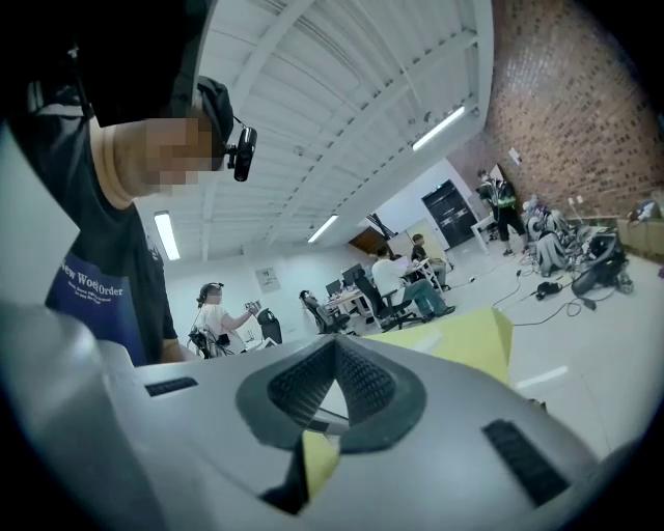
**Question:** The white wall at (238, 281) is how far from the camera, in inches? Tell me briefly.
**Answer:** The white wall at (238, 281) sits 127.8 in from the camera.

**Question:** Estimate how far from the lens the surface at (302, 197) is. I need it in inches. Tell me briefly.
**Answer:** In camera coordinates, the surface at (302, 197) has a depth of 107.9 in.

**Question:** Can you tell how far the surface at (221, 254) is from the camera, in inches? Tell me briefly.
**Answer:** From where the picture was taken, the surface at (221, 254) is about 129.0 in away.

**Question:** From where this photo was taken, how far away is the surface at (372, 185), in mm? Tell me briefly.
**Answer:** Looking through the camera, the surface at (372, 185) is about 3611 mm away.

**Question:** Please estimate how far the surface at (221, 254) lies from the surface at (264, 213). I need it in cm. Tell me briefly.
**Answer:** From the surface at (221, 254) to the surface at (264, 213) it is 153.7 cm.

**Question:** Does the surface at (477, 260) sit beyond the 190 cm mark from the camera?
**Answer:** Yep

